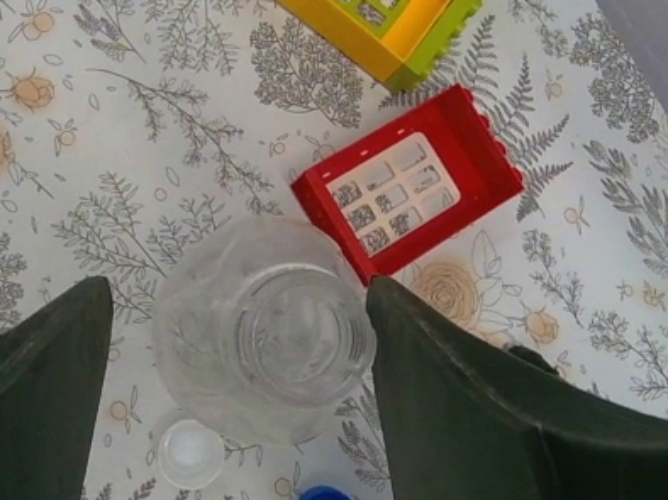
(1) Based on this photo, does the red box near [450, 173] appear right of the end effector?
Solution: yes
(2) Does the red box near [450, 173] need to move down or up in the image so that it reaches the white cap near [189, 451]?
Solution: down
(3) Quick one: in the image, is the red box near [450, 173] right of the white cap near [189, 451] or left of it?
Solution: right
